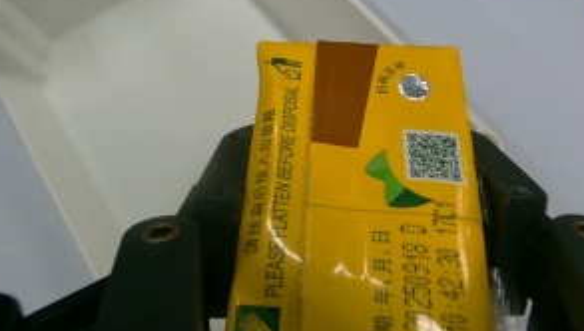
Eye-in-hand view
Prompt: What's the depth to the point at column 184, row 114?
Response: 31.3 centimetres

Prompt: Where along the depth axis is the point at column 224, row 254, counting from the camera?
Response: 7.9 centimetres

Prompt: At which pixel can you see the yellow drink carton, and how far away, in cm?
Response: column 367, row 226, 7.5 centimetres

